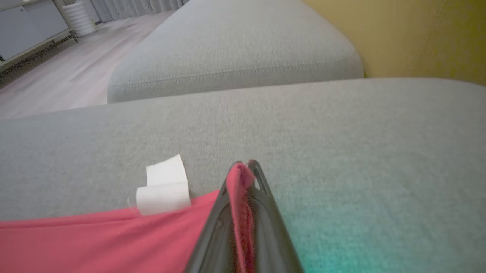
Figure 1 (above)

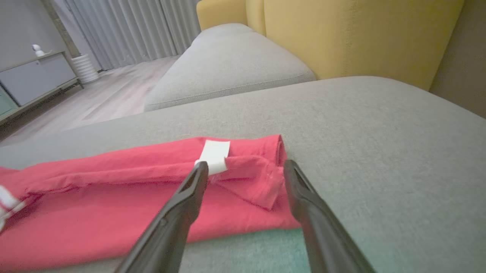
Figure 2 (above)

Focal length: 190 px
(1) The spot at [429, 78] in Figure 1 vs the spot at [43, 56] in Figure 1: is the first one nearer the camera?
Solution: yes
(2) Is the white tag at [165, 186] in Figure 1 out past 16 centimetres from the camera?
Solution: no
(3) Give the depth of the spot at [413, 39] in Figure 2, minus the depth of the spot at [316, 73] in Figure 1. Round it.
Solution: 8 centimetres
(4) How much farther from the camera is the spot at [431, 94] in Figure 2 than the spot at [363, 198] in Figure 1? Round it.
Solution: 19 centimetres
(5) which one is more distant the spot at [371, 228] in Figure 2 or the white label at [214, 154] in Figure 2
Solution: the white label at [214, 154] in Figure 2
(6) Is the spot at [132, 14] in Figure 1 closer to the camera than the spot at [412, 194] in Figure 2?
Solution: no
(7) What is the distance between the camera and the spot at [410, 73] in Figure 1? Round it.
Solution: about 31 centimetres
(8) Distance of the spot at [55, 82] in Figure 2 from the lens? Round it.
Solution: about 202 centimetres
